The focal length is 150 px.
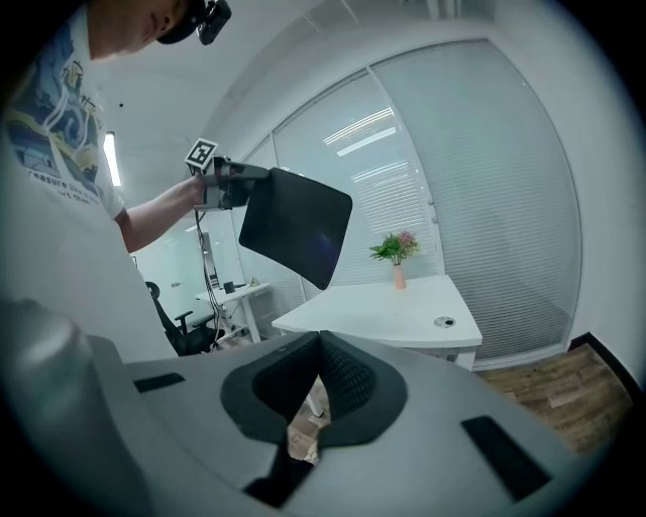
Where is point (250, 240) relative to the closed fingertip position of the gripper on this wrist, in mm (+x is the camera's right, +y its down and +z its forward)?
(-164, -89, 232)

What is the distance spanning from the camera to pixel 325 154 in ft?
3.66

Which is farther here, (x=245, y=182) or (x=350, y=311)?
(x=350, y=311)

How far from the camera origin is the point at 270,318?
1.91 m

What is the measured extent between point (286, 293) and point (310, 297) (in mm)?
346

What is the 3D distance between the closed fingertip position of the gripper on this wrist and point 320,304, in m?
0.80

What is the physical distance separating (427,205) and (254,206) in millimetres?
922

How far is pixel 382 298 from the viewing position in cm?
73.3

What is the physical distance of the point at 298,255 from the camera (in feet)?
1.05

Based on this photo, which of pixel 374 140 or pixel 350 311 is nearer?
pixel 350 311

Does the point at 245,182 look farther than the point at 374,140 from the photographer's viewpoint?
No

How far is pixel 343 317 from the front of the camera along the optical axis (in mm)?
639

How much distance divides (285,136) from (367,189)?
3.631 feet

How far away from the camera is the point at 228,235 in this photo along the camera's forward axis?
225.0 centimetres

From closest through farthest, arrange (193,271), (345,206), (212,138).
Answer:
1. (345,206)
2. (212,138)
3. (193,271)

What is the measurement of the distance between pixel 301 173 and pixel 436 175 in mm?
1066

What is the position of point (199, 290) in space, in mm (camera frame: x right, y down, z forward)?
(-3149, 874, 3207)

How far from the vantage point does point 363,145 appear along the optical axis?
36.90 inches

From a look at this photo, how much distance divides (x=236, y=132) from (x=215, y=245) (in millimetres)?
2083

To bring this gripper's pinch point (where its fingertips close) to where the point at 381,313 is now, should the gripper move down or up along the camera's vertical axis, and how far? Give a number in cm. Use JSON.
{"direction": "down", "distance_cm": 18.5}

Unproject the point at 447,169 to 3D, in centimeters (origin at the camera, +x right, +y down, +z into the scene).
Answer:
(73.4, -51.3, 68.0)

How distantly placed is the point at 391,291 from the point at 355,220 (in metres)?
0.55

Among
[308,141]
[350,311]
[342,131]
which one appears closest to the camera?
[350,311]

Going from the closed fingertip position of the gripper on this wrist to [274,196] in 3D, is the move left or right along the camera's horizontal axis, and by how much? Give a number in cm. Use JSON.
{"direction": "left", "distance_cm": 10.3}

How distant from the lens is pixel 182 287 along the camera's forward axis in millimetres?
2920

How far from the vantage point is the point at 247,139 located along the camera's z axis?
1687 mm

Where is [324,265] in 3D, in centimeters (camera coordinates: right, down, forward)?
(0.2, 1.9, 30.8)
